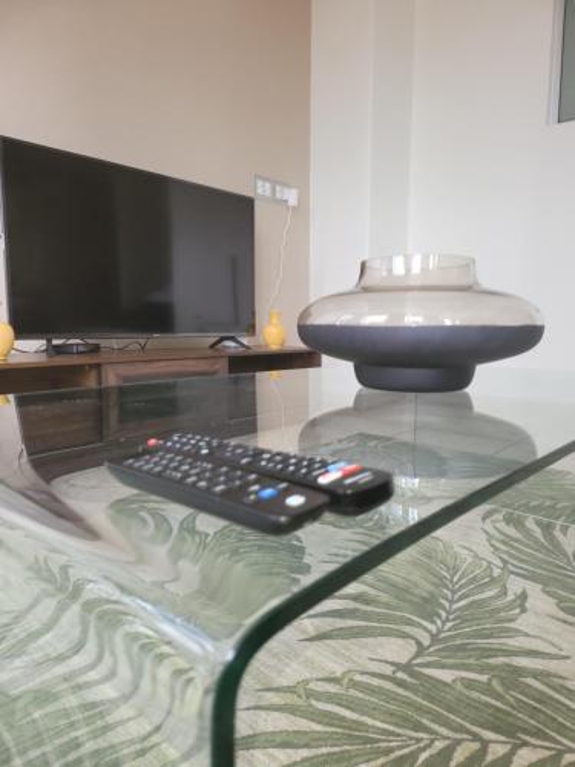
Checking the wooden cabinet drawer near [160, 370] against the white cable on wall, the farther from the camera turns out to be the white cable on wall.
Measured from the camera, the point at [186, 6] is 8 ft away.
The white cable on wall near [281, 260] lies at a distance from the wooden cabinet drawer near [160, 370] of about 4 ft.
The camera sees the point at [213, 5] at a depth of 9 ft.
